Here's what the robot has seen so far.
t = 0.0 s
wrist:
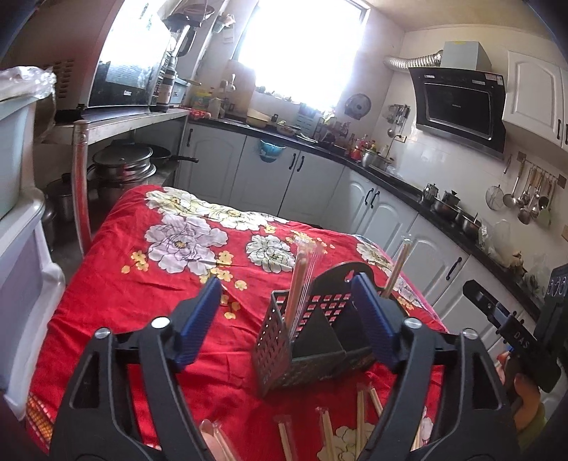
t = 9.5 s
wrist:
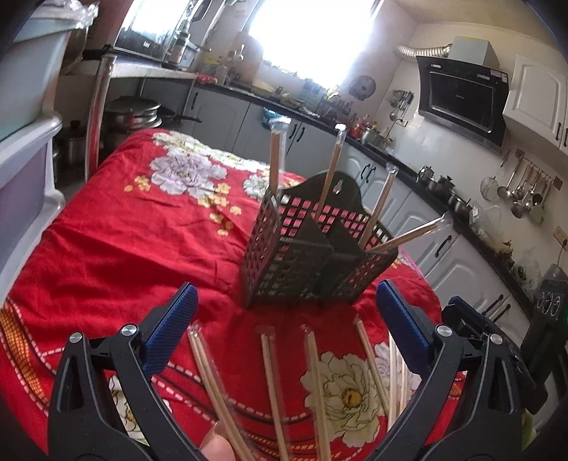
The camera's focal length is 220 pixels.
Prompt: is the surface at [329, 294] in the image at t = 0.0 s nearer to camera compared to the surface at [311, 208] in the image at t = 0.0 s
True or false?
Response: true

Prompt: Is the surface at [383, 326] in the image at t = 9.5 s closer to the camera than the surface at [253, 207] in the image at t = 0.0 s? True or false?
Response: true

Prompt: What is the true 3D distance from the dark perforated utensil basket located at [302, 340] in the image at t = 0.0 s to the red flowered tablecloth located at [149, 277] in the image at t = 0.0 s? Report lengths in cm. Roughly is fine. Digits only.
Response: 25

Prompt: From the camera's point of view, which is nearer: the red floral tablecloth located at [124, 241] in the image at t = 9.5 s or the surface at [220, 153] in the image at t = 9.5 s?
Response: red floral tablecloth located at [124, 241] in the image at t = 9.5 s

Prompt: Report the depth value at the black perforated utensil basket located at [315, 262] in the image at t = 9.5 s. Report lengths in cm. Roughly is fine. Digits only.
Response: 22

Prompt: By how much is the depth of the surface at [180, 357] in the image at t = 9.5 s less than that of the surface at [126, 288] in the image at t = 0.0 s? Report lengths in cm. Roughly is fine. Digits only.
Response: 10

